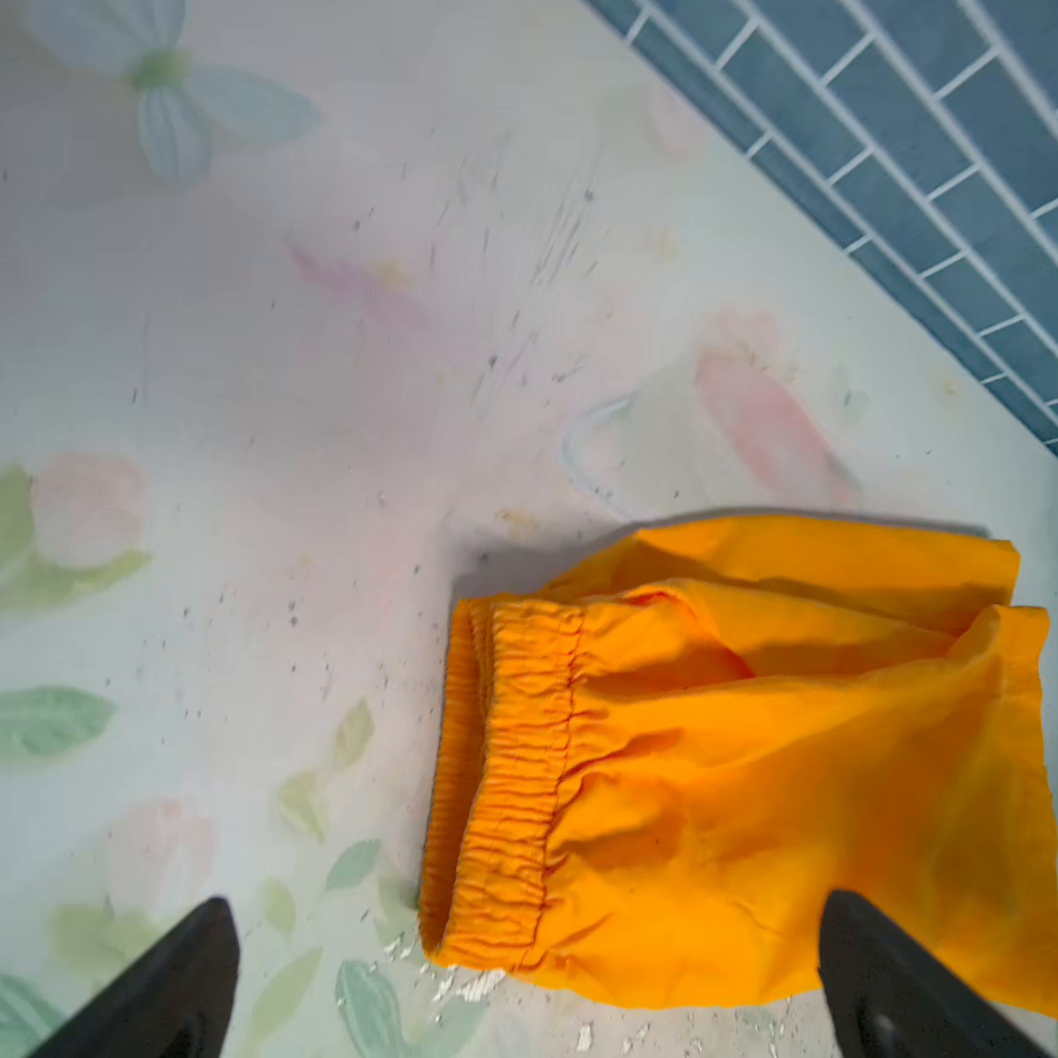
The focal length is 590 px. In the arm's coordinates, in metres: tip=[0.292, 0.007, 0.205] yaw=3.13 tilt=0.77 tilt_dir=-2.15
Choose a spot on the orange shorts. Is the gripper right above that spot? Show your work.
Orange shorts: pixel (745, 721)
Going straight down, the gripper lands at: (311, 764)
Offset right in the image ≈ 0.215 m
Offset up in the image ≈ 0.013 m
Image right, in the arm's axes = (cos(yaw), sin(yaw)) = (cos(3.13), sin(3.13)) = (-1.000, 0.012)
Image up, in the arm's axes = (-sin(yaw), cos(yaw)) = (-0.012, -1.000)
Move = offset right × image right + offset up × image up = 0.215 × (-1.000, 0.012) + 0.013 × (-0.012, -1.000) = (-0.215, -0.010) m
Target = tip + move = (0.292, 0.007) + (-0.215, -0.010) = (0.077, -0.003) m
Length of the move = √((-0.215)² + (-0.010)²) = 0.215 m
Lined up (within 0.02 m)? 0.215 ≥ 0.02, so no
